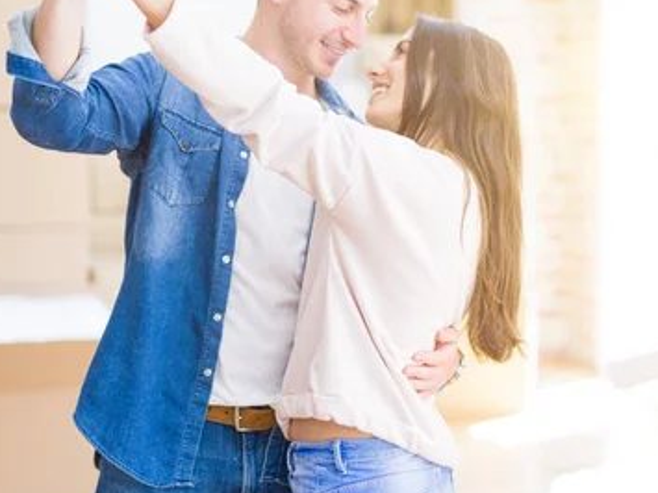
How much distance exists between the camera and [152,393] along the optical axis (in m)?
1.79

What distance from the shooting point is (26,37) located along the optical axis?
1.52m

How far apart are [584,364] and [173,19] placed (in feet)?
16.5

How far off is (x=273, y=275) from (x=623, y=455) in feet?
10.1

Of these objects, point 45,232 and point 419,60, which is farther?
point 45,232

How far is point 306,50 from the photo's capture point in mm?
1886

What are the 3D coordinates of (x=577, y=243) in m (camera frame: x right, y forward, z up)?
(1.18, 6.27, 0.01)

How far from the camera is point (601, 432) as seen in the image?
4.90 m

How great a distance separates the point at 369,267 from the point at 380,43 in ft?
15.0

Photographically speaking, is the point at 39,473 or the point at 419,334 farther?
the point at 39,473

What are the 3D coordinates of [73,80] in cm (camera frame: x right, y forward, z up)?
(-31, 160, 20)

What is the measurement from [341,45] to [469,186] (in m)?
0.33

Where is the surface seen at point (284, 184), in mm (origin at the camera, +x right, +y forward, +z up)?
(-62, 1848, 86)

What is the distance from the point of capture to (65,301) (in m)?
4.54

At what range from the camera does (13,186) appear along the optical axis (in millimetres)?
4471

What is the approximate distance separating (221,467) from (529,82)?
15.4 ft

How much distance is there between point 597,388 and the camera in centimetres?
567

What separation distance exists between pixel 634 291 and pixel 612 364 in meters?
3.46

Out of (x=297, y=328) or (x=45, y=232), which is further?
(x=45, y=232)

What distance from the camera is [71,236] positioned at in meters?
4.59

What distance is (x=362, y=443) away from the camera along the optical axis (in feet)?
5.23
